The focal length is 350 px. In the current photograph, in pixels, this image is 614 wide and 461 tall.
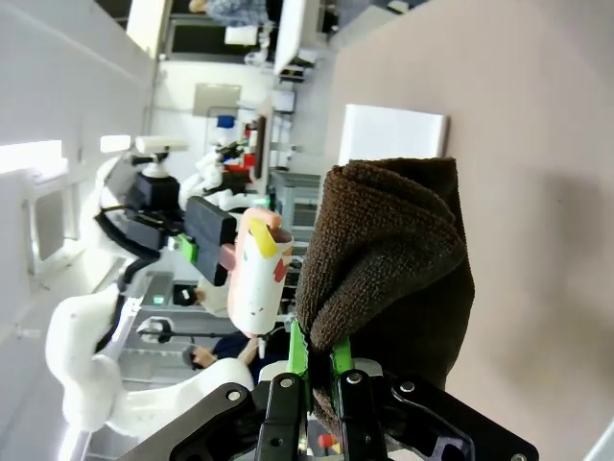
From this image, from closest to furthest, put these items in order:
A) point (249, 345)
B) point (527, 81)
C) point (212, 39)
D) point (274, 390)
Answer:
1. point (274, 390)
2. point (527, 81)
3. point (249, 345)
4. point (212, 39)

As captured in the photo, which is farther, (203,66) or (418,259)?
(203,66)

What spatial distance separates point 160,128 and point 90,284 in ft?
9.396

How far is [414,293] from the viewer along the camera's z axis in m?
0.138

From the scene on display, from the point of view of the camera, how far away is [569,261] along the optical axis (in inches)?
7.51

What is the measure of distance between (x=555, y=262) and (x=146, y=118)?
18.082 ft

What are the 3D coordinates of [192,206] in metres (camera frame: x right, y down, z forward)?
(-0.139, -0.038, 0.408)

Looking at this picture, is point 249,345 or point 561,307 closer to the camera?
point 561,307

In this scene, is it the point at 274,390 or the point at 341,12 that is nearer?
the point at 274,390

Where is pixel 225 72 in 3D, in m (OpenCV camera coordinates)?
(-1.270, -2.579, 4.974)

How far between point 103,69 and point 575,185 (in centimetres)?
403.5

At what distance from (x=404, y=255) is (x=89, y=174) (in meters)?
3.753

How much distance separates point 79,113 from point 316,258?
11.495ft

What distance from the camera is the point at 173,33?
15.102 ft

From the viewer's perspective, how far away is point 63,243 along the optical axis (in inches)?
101.31

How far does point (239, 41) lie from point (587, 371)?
473.1 cm

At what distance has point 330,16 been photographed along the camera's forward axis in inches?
124.74

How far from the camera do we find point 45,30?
5.716 ft

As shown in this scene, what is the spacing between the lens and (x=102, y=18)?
263.7 centimetres

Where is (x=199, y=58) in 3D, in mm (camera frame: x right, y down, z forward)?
(-1691, -2804, 4815)

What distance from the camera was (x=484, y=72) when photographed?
274 mm

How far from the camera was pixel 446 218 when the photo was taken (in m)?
0.122

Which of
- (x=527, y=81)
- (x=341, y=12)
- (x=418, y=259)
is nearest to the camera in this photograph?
(x=418, y=259)
